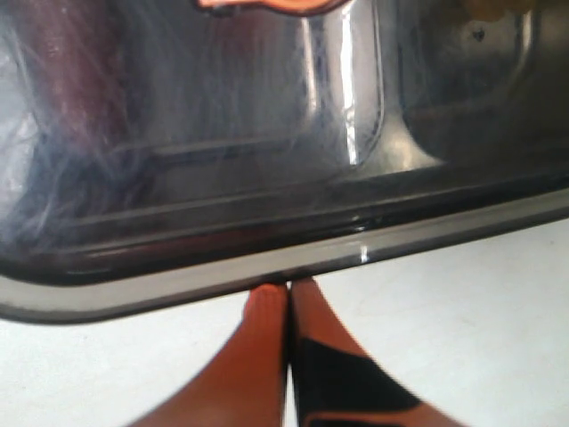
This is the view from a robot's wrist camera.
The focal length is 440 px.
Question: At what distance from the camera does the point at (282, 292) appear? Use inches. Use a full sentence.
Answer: Relative to the camera, the point at (282, 292) sits at a depth of 4.1 in.

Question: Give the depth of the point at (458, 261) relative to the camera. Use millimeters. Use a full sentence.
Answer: The z-distance from the camera to the point at (458, 261) is 204 mm.

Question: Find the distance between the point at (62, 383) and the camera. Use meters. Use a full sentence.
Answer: From the lens, the point at (62, 383) is about 0.190 m away.

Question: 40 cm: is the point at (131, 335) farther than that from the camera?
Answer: no

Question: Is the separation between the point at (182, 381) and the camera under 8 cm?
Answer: no

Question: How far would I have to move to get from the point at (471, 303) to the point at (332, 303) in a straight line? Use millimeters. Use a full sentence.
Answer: A string stretched from the point at (471, 303) to the point at (332, 303) would measure 68 mm.

